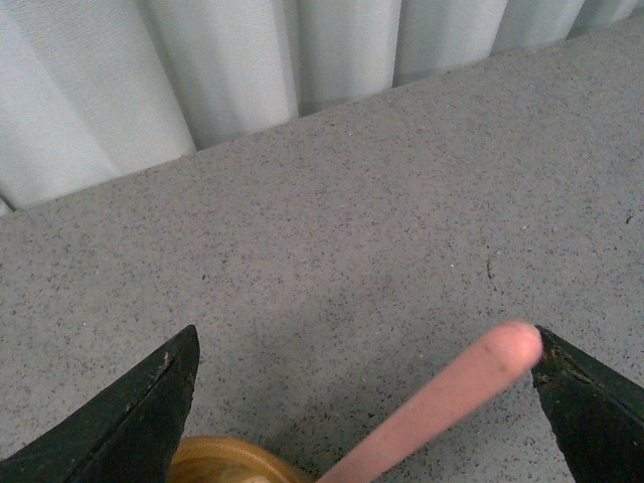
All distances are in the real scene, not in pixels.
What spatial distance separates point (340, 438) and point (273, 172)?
8.67 inches

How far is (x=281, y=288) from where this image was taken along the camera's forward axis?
292 mm

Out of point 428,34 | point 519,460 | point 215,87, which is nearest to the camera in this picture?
point 519,460

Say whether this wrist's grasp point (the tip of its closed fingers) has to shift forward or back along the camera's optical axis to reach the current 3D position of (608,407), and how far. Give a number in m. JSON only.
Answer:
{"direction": "back", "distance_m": 0.026}

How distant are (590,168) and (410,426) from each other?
0.361 metres

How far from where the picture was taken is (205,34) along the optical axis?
0.324 meters

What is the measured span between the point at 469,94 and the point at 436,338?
262 mm

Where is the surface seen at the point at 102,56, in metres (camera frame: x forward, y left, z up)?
(0.277, 0.154, 0.132)

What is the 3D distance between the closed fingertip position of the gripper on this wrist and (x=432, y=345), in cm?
18.3

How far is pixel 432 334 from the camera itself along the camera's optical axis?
26.9cm

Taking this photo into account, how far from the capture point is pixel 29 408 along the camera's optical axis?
0.255 metres

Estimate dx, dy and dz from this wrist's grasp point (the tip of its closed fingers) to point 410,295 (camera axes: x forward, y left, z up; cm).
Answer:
(18.5, -5.4, -1.2)

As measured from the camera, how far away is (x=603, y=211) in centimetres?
31.7

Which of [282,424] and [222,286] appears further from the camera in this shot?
[222,286]

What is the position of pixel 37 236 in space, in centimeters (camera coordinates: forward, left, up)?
(32.7, 23.4, 0.8)

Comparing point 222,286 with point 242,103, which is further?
point 242,103

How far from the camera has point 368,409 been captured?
0.246m

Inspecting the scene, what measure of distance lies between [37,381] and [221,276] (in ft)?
0.451

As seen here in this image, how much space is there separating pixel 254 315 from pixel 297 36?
256 millimetres

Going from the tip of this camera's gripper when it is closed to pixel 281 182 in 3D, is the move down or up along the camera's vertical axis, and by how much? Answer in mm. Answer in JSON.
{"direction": "up", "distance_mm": 78}

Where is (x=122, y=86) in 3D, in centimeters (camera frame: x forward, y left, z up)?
(30.0, 15.1, 12.1)

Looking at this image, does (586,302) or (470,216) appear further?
(470,216)

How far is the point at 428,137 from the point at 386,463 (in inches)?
13.30

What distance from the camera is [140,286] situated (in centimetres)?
29.8

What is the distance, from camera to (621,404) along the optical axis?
0.234 ft

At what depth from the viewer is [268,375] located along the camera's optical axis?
0.259m

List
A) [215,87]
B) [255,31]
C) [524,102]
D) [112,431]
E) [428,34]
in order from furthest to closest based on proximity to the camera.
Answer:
[428,34], [524,102], [215,87], [255,31], [112,431]
